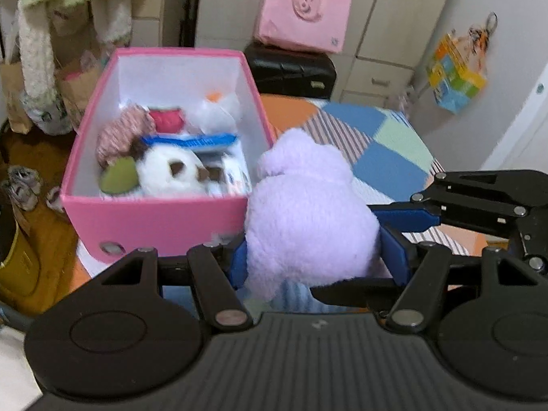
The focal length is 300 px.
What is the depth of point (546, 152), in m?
0.934
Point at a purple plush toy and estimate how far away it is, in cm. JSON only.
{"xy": [310, 232], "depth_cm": 12.2}
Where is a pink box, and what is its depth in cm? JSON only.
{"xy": [142, 76], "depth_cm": 39.1}
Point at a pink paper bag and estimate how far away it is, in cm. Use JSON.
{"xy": [304, 15], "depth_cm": 97.7}
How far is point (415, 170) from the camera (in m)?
0.519
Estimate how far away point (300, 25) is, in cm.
98.6
